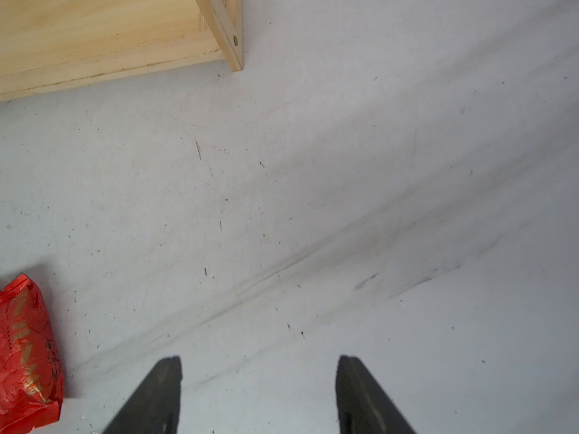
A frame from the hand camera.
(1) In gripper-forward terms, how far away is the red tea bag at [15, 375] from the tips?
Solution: In the pointing direction, the distance still to close between the jaws and the red tea bag at [15, 375] is 7.5 centimeters.
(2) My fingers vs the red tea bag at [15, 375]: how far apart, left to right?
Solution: To line the gripper up with the red tea bag at [15, 375], it needs to move 16.5 centimeters to the left.
